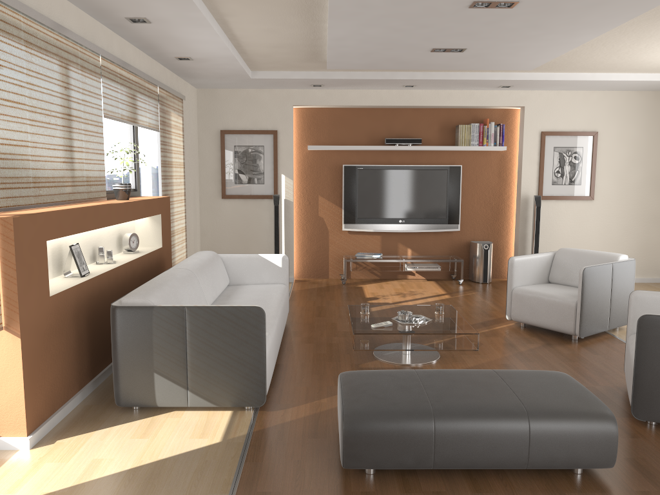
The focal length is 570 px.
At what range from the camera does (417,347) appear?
413 cm

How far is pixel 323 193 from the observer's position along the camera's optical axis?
7749mm

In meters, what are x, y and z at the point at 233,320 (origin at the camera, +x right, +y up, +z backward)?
(-0.56, -0.42, -3.31)

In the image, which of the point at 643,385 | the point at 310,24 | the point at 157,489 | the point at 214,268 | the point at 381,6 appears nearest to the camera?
the point at 157,489

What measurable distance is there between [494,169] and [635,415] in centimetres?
496

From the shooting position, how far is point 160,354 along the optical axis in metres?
3.33

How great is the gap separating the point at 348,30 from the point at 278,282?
2.38 m

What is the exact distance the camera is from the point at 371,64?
571 centimetres

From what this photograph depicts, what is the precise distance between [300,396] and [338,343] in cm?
119

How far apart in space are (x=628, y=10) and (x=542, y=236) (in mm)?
4133

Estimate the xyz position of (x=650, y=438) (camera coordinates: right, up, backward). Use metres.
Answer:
(1.74, -1.04, -3.10)

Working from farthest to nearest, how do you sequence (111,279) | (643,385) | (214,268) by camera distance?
(214,268), (111,279), (643,385)

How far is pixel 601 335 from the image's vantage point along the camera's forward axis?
5116mm

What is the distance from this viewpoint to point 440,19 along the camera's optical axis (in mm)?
4050

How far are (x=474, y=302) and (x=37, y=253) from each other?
467 cm

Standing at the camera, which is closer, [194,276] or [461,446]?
[461,446]

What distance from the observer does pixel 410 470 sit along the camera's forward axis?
2760 millimetres

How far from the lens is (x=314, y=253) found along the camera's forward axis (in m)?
7.85

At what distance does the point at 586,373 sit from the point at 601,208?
162 inches

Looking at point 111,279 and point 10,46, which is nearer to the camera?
point 10,46

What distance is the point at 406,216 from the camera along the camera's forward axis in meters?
7.71

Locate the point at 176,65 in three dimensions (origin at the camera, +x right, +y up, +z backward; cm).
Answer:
(-155, 184, -578)

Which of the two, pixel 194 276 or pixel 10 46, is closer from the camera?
pixel 10 46
